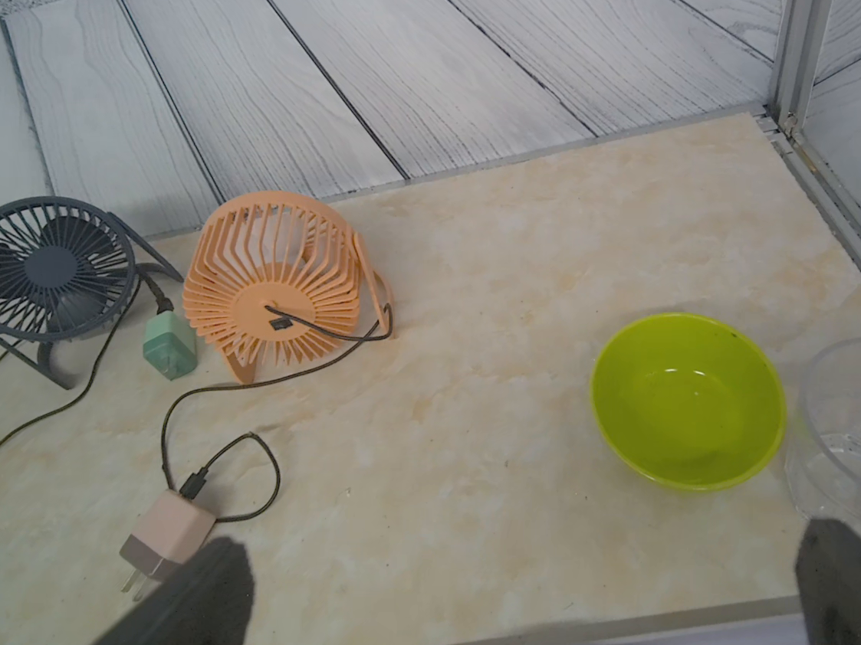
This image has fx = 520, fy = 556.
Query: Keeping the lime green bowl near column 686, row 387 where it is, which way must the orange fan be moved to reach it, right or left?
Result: right
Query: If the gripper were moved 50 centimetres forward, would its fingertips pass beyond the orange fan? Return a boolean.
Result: true
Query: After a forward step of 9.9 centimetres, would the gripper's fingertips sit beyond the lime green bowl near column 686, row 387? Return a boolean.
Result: false
